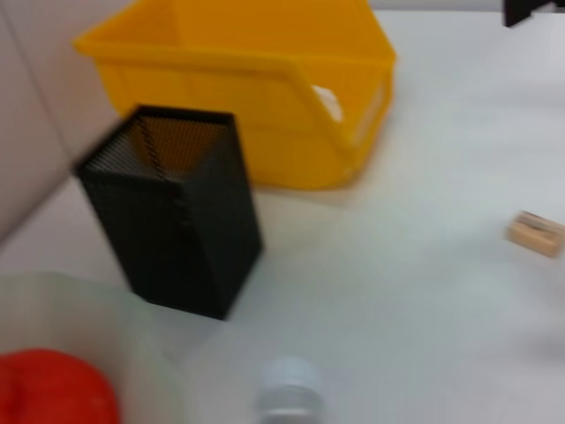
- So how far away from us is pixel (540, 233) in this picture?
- It's roughly 35.7 centimeters from the lens.
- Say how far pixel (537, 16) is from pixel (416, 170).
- Approximately 33.8 centimeters.
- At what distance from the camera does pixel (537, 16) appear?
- Estimated at 64.0 centimeters.
